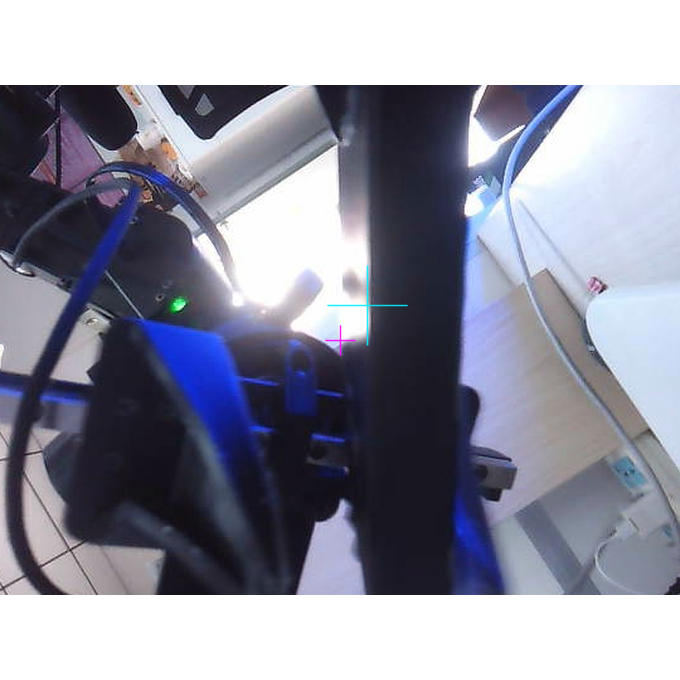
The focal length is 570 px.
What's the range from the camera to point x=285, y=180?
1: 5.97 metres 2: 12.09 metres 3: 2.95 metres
3: 2.95 metres
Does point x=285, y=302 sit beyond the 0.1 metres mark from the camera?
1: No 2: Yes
2: Yes
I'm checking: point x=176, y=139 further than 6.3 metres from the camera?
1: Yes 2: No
2: No
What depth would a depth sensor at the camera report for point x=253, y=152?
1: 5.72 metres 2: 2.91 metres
2: 2.91 metres
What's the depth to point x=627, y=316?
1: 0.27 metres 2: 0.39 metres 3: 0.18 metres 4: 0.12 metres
2: 0.39 metres
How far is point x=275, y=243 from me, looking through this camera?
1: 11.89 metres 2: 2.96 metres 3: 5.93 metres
2: 2.96 metres
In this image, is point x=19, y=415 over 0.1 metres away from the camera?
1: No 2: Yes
2: Yes
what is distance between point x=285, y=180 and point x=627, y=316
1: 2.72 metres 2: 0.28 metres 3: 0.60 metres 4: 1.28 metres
1: 2.72 metres
